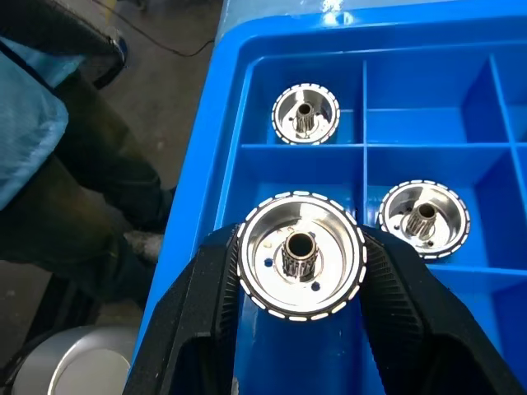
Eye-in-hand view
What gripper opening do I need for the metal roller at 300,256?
~3.4 centimetres
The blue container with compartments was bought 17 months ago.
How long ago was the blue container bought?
17 months ago
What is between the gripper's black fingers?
A round metal part
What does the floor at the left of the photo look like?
Dull, dark grey-brown floor
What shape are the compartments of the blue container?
The compartments are rectangular.
